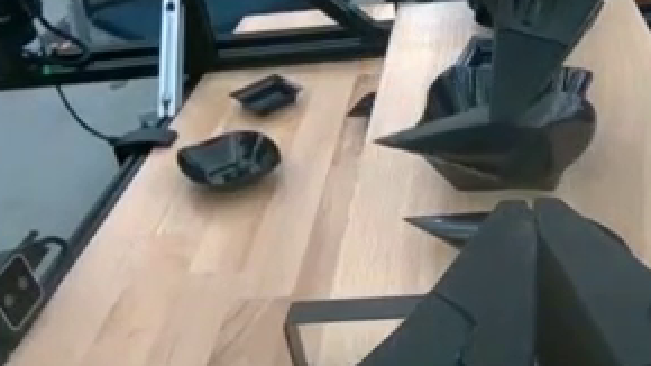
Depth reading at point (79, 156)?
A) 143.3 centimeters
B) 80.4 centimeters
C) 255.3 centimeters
C
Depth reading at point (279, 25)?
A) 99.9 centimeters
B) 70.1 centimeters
A
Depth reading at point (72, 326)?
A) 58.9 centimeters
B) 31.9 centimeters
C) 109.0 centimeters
A
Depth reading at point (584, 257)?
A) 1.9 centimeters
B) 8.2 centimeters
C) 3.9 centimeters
B
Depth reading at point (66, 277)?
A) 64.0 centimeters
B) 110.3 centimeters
A
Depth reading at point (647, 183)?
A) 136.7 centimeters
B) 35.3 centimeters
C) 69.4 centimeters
B
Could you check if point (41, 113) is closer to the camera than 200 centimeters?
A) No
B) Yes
A
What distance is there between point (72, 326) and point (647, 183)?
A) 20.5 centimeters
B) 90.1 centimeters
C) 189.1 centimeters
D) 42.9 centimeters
D
